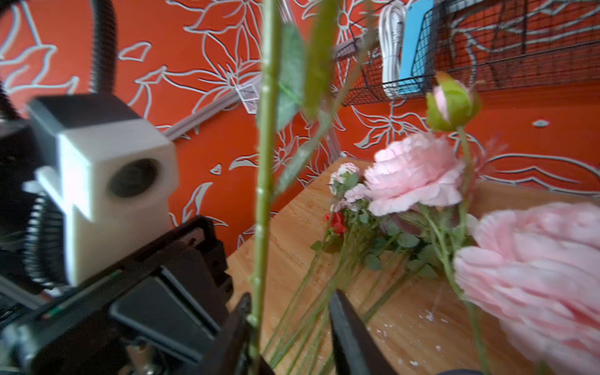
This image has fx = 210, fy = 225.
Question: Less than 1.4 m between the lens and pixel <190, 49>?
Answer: Yes.

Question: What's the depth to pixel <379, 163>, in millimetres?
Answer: 141 mm.

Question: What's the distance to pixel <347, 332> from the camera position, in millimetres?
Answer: 67 mm.

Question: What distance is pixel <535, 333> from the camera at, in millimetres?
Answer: 92 mm.

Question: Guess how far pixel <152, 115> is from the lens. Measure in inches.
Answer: 24.1 in.

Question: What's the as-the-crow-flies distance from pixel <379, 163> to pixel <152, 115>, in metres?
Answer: 0.684 m.

